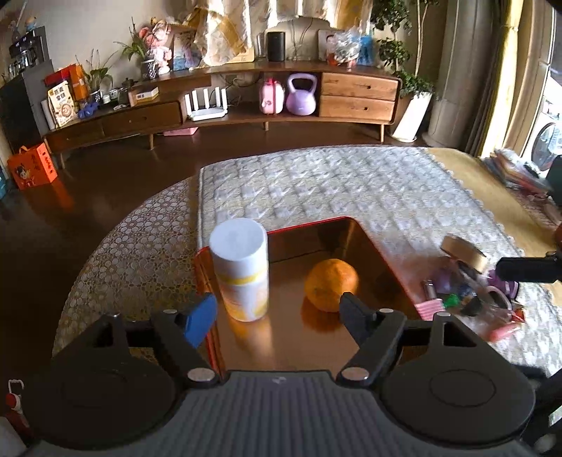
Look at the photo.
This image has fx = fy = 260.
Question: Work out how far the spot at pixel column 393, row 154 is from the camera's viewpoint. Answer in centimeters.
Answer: About 52.5 cm from the camera.

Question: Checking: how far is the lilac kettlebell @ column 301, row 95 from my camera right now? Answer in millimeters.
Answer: Approximately 1389 mm.

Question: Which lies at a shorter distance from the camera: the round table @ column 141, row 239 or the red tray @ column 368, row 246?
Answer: It looks like the red tray is nearer.

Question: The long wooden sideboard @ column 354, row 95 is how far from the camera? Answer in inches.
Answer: 54.2 in.

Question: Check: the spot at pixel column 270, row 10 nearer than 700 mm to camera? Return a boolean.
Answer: false

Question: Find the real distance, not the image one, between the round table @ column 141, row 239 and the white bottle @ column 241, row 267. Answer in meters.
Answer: Looks like 0.243 m.

